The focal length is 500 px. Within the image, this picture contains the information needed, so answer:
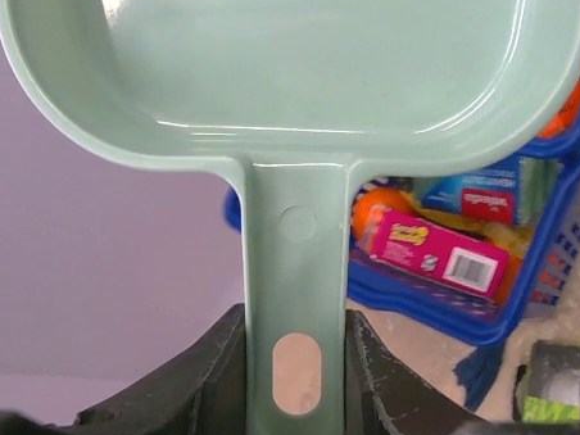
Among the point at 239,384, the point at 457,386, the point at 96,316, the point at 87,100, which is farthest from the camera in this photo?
the point at 96,316

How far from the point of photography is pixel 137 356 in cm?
69.3

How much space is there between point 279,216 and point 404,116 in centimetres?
4.5

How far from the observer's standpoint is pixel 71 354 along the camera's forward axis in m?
0.628

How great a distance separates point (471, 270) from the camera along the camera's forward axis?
38.1 centimetres

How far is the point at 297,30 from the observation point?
13.3 cm

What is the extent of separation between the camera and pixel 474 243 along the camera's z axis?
38.2cm

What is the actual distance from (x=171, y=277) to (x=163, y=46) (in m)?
0.552

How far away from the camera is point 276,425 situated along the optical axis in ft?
0.418

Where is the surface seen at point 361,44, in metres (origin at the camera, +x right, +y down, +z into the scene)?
(0.019, -0.045, 0.132)

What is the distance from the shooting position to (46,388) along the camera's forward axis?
1.974 feet

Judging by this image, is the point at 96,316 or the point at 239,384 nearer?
the point at 239,384

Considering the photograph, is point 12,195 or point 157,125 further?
point 12,195

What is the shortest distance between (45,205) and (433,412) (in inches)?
20.58

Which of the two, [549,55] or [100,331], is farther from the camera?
[100,331]

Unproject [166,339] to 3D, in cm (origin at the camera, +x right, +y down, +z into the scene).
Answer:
(-17.3, 17.2, 70.9)

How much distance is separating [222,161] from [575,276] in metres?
0.446

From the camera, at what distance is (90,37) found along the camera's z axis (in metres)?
0.136

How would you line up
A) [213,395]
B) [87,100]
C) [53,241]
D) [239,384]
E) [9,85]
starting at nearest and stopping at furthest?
[213,395] → [239,384] → [87,100] → [9,85] → [53,241]

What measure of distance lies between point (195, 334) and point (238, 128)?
0.645 metres

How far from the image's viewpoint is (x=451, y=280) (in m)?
0.382

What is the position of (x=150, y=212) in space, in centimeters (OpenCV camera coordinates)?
(-16.1, -0.5, 59.6)

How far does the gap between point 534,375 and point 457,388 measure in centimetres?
10.5
